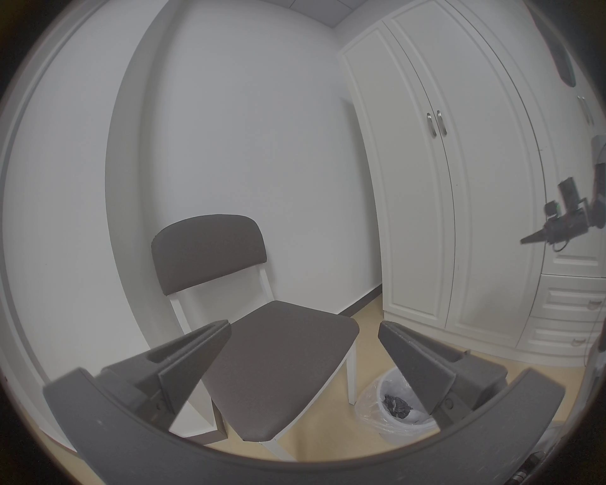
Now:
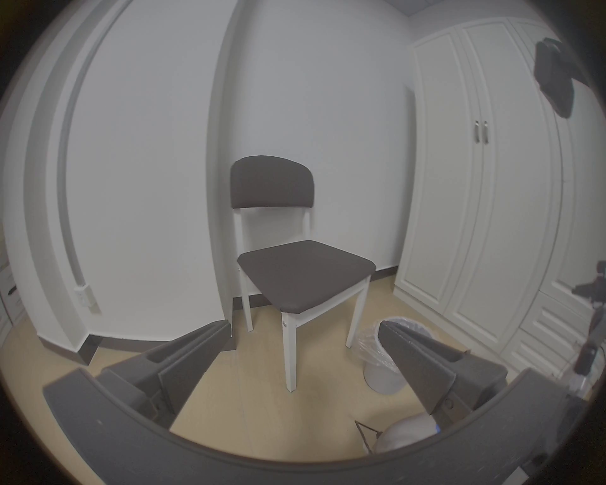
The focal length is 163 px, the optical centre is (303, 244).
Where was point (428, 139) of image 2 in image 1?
[379, 148]
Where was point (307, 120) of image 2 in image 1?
[241, 159]
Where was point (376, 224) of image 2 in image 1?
[345, 253]
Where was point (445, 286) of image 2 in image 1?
[439, 300]
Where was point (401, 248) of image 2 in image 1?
[378, 267]
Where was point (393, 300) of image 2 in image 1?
hidden
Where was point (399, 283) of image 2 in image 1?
[388, 307]
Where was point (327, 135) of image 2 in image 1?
[267, 171]
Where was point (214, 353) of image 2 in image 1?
on the gripper
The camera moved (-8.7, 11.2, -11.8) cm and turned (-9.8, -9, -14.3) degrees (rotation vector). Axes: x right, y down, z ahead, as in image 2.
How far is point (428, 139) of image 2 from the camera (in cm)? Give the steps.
Same point in image 1: (379, 148)
Lens distortion: too large to triangulate
Depth by eye: about 67.8 cm
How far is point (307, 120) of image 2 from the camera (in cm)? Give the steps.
Same point in image 1: (241, 159)
Lens distortion: too large to triangulate
Depth by eye: about 71.5 cm
